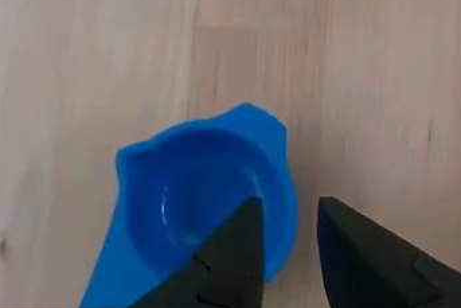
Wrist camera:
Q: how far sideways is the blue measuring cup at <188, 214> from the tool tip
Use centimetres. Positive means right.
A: -3.3
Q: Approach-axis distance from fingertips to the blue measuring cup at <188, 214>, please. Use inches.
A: 1.3
